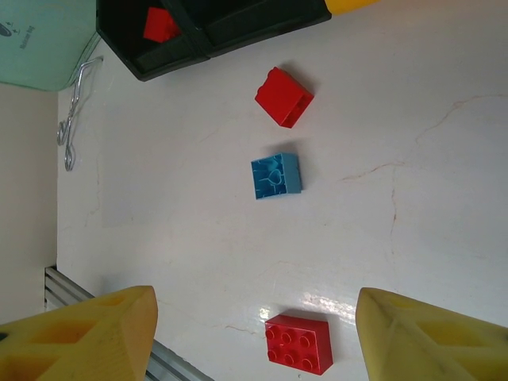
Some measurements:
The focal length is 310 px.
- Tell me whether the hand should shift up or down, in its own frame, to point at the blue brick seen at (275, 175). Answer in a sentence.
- Go down.
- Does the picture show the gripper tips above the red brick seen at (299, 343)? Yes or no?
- Yes.
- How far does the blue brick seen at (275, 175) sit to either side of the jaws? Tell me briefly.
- Something like 1.6 centimetres right.
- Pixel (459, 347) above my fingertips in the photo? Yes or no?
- No.
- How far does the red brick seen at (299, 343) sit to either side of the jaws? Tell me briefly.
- Something like 3.2 centimetres right.
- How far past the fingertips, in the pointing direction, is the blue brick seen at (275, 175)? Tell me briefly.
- 15.9 centimetres along the approach axis.
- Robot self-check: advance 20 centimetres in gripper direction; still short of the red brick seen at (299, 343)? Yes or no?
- No
